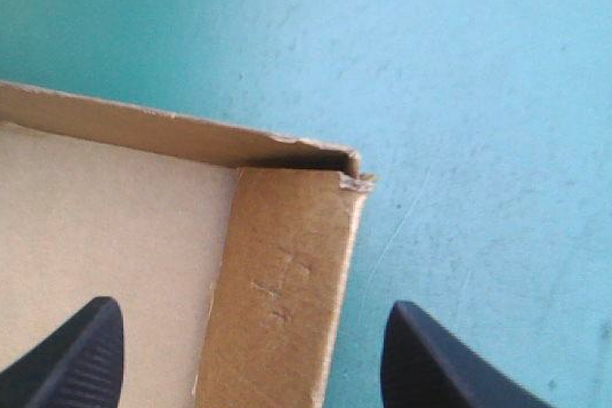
Looking down the gripper's axis, how far ahead of the tips is the box at [63, 199]? In cm, please.
18.9

Is the box at [63, 199] right of the gripper or left of it?
left

